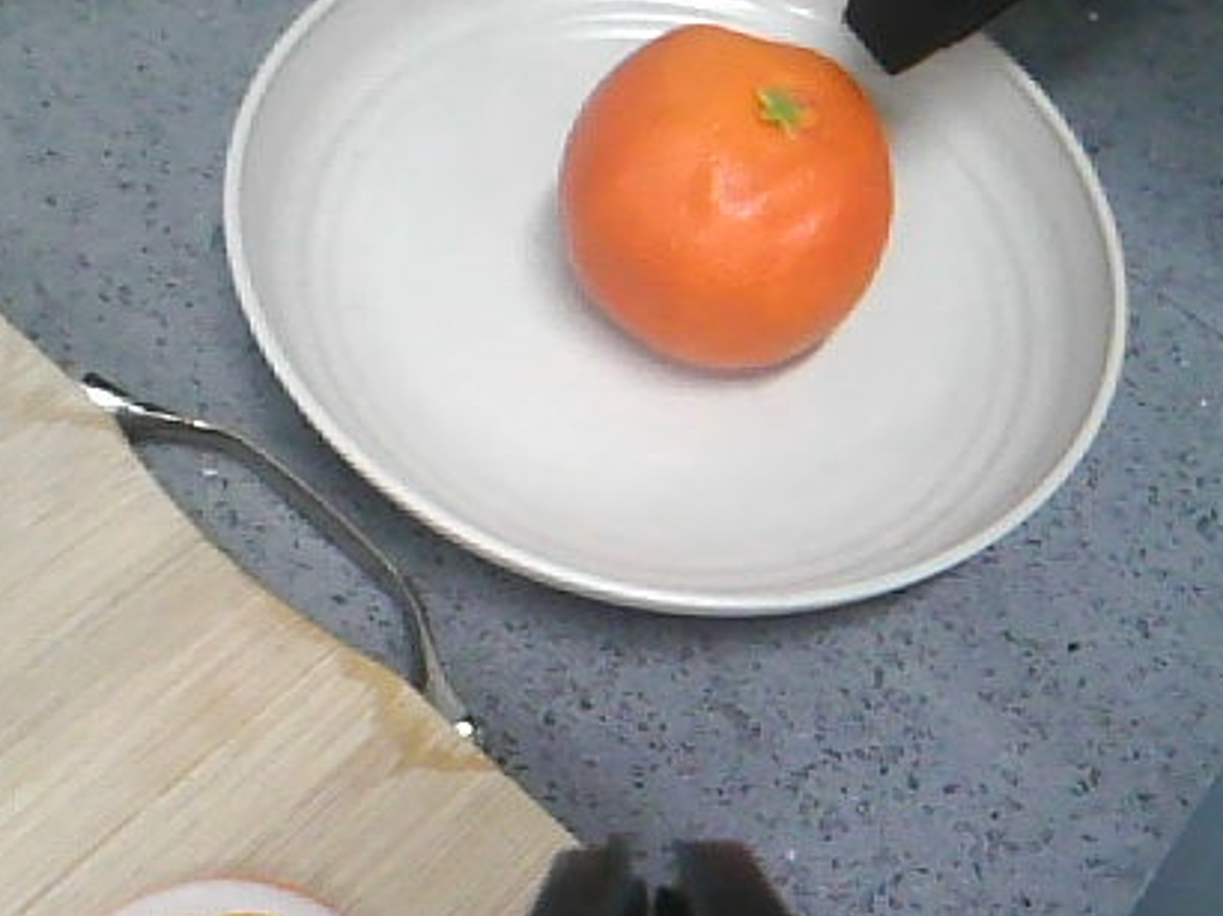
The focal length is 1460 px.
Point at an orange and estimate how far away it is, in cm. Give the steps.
Location: (729, 159)
Endpoints: (561, 161), (883, 239)
Apparent span = sqrt((883 - 561)**2 + (239 - 161)**2) = 331 px
True span ~ 7.3 cm
Distance = focal length * true span / apparent span = 1460 * 7.3 / 331 = 32.2 cm
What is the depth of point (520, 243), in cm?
35.0
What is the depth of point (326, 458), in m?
0.313
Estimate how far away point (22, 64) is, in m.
0.350
